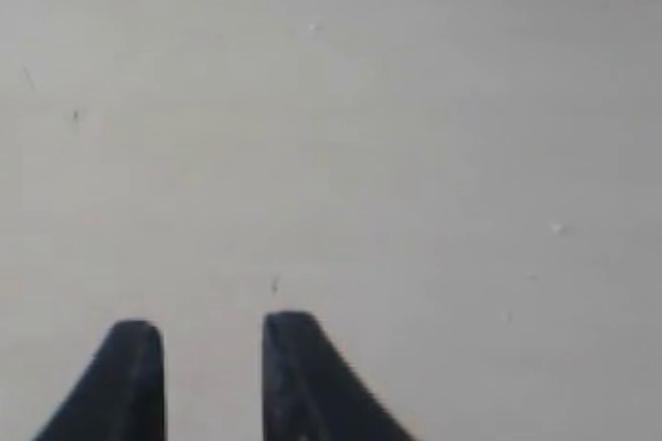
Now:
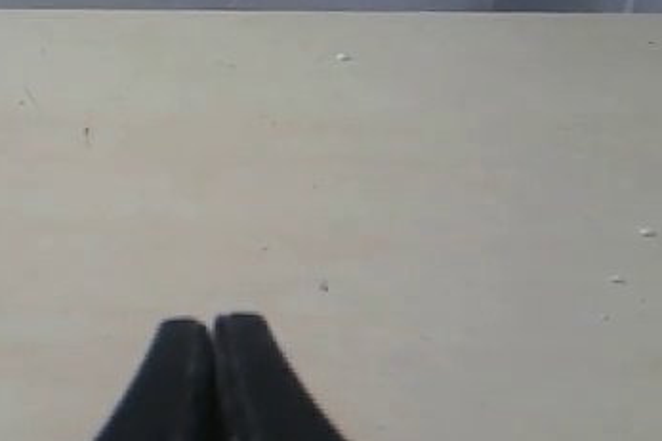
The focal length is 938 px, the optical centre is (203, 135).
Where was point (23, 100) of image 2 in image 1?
[21, 76]
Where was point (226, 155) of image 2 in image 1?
[202, 140]
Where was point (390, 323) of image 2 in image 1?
[331, 317]
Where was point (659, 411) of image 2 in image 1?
[543, 402]
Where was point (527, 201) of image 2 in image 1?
[465, 191]
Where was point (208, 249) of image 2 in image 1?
[181, 240]
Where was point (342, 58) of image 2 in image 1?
[317, 27]
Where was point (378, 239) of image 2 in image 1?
[329, 231]
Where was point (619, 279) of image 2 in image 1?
[532, 273]
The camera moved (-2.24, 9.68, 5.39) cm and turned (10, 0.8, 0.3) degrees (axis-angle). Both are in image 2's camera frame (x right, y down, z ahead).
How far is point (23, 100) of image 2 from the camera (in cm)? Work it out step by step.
In image 1: (21, 76)
Lens distortion: small
With the camera's turn undone = (21, 76) rotated by (-10, -0.8, -0.3) degrees = (7, 241)
Disparity in y = 241 - 100 = 141 px
Pixels from centre = 241 - 135 = 106 px
Depth = (focal length · move down - pixels from centre · move ahead) / disparity = (938 · 9.68 - 106 · 5.39) / 141 = (9079.84 - 571.34) / 141 = 8508.5 / 141 = 60.3 cm
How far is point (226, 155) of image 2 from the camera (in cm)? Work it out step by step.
In image 1: (202, 140)
Lens distortion: small
With the camera's turn undone = (202, 140) rotated by (-10, -0.8, -0.3) degrees = (189, 306)
Disparity in y = 306 - 155 = 151 px
Pixels from centre = 306 - 135 = 171 px
Depth = (focal length · move down - pixels from centre · move ahead) / disparity = (938 · 9.68 - 171 · 5.39) / 151 = (9079.84 - 921.69) / 151 = 8158.15 / 151 = 54.0 cm
